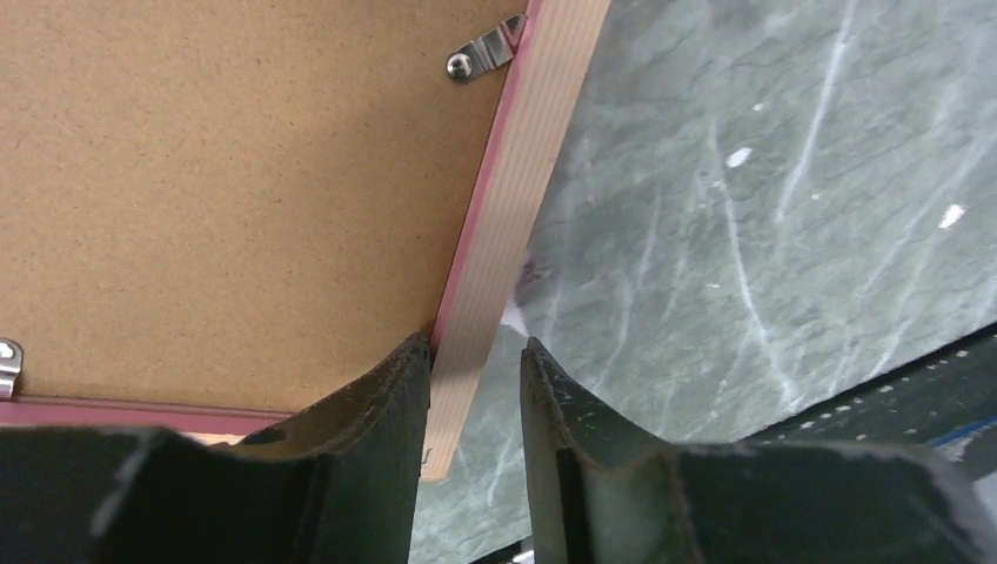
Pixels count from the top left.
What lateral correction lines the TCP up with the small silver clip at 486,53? Right by 3 millimetres
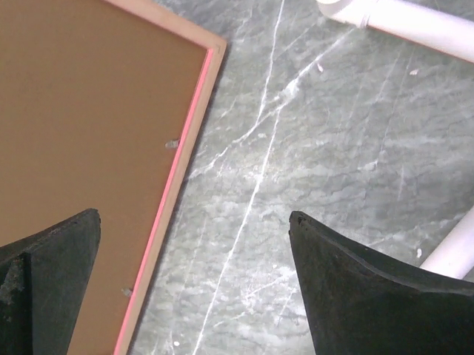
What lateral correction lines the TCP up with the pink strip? Right by 9 millimetres
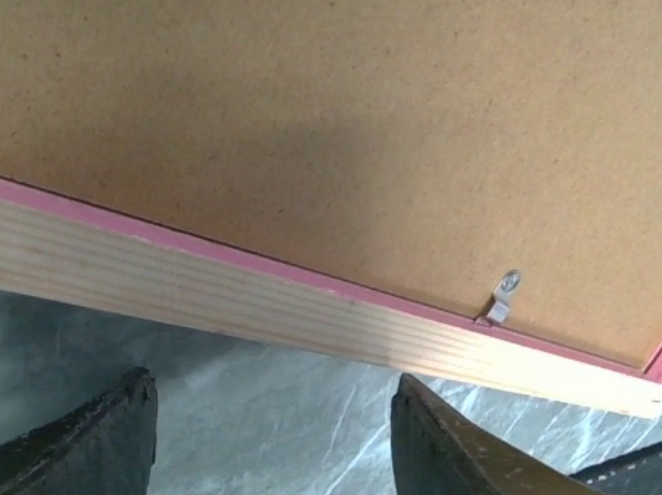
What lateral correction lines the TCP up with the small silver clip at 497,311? Right by 63 millimetres
